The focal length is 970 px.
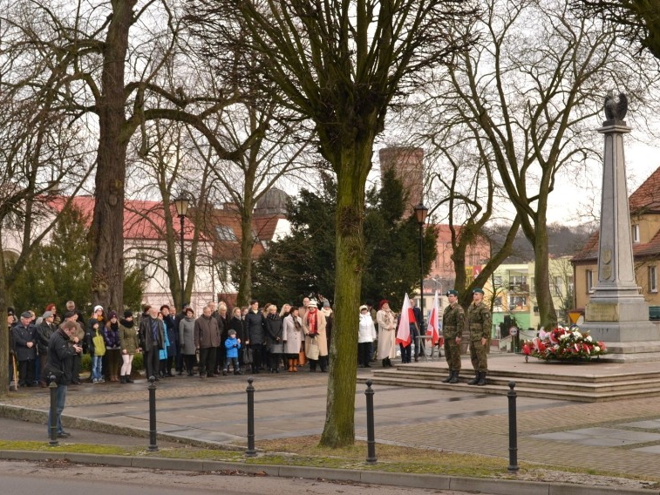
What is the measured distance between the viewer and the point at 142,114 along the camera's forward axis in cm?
2532

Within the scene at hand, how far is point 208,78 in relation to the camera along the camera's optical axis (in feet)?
93.9

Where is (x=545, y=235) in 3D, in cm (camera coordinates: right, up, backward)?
(801, 44, -3619)

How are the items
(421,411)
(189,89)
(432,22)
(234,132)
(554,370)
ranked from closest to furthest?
(432,22) < (421,411) < (554,370) < (189,89) < (234,132)

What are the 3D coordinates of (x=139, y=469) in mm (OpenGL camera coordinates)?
(-2389, -2776, -12189)

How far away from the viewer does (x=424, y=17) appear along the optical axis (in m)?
13.1

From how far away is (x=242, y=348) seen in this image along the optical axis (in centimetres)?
2703

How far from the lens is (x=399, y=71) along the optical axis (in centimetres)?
1283

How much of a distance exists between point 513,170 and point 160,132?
43.7 ft

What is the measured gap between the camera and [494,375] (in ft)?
69.9

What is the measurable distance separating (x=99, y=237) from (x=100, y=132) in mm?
2733

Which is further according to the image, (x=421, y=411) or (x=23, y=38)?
(x=23, y=38)

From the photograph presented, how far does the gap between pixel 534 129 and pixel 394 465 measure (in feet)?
88.8

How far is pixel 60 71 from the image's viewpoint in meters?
21.9

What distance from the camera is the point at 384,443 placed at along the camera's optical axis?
43.7 feet

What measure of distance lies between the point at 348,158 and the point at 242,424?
511 centimetres

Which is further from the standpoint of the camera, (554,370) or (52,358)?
(554,370)

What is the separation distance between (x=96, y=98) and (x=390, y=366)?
11036 millimetres

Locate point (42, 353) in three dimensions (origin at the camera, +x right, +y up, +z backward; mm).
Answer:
(-6728, -2477, -22793)

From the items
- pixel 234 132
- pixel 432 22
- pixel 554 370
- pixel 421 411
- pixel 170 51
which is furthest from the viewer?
pixel 234 132

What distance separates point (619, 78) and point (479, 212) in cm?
976

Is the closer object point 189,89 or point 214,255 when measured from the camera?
point 189,89

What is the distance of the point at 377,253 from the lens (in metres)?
37.8
